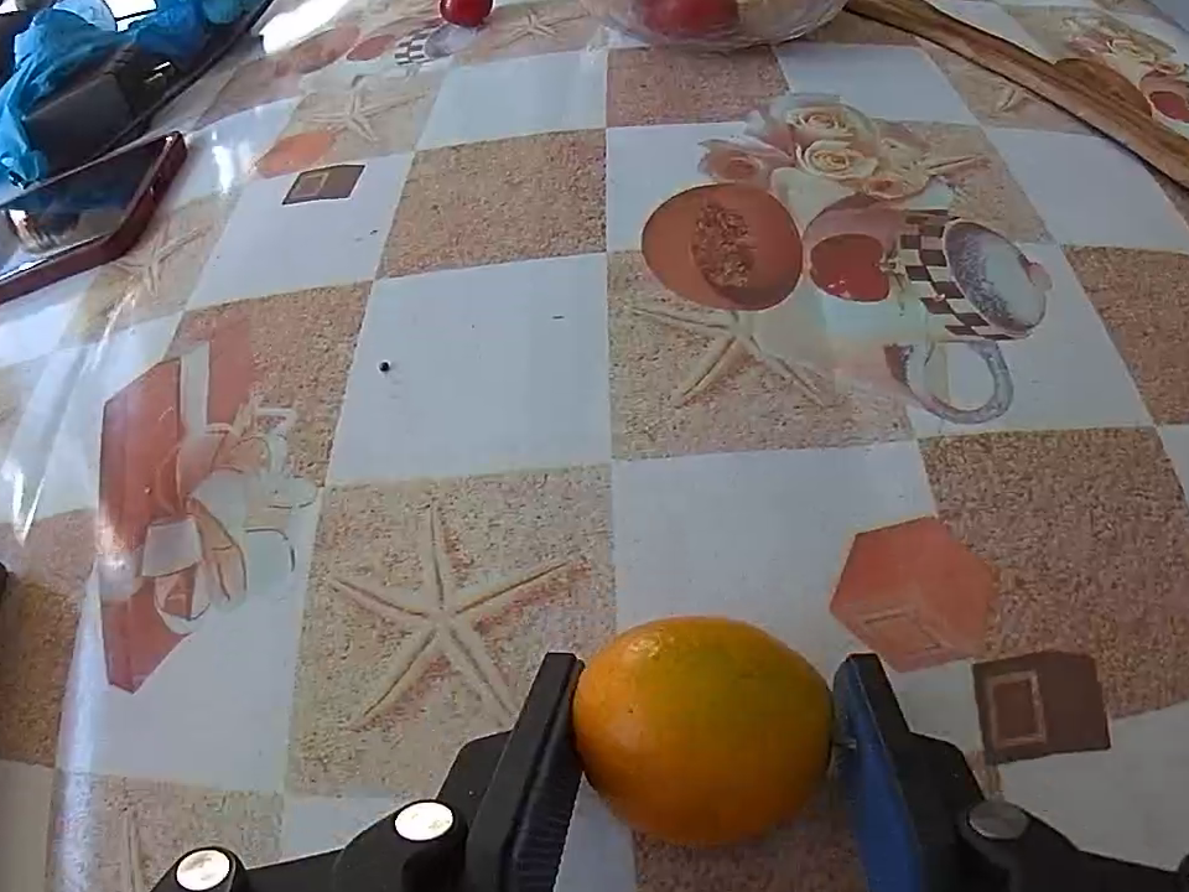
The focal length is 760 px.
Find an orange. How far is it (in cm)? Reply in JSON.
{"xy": [706, 729], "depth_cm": 9.6}
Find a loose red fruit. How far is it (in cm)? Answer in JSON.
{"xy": [465, 1], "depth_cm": 26.5}
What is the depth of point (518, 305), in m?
0.177
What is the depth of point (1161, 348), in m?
0.174
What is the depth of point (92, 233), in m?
0.199
